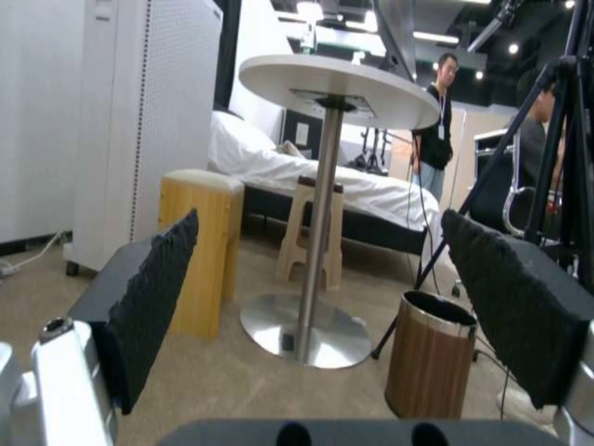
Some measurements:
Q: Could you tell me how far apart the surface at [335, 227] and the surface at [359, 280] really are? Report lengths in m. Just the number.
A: 0.42
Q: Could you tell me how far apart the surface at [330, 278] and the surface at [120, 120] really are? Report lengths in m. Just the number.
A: 1.21
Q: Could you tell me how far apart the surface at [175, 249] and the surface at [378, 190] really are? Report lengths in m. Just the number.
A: 2.14
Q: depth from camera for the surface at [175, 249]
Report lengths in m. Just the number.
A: 0.10
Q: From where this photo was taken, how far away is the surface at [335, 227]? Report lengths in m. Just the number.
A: 1.76
